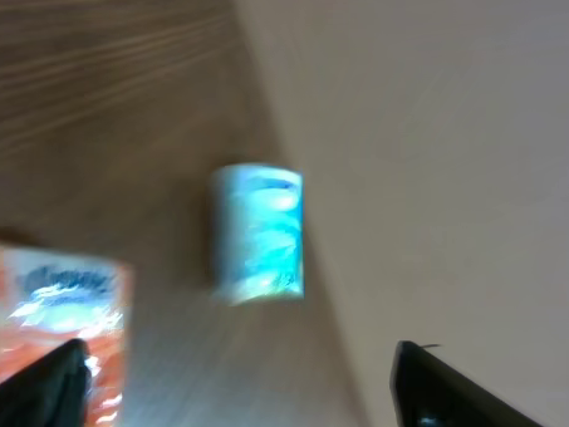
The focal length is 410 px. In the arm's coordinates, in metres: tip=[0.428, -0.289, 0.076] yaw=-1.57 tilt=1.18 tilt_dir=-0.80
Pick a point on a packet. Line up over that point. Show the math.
Packet: at (23, 299)
Where the gripper would land: (21, 346)
Offset right in the image ≈ -0.013 m
Offset up in the image ≈ 0.015 m
Image right, in the arm's axes = (cos(yaw), sin(yaw)) = (cos(-1.57), sin(-1.57)) = (0.001, -1.000)
Image up, in the arm's axes = (-sin(yaw), cos(yaw)) = (1.000, 0.001)
Move = offset right × image right + offset up × image up = -0.013 × (0.001, -1.000) + 0.015 × (1.000, 0.001) = (0.015, 0.013) m
New position = tip + move = (0.428, -0.289) + (0.015, 0.013) = (0.443, -0.276) m
Length of the move = √(0.015² + 0.013²) = 0.01985 m
Lined up before the move (within 0.02 m)? 0.01985 < 0.02, so yes
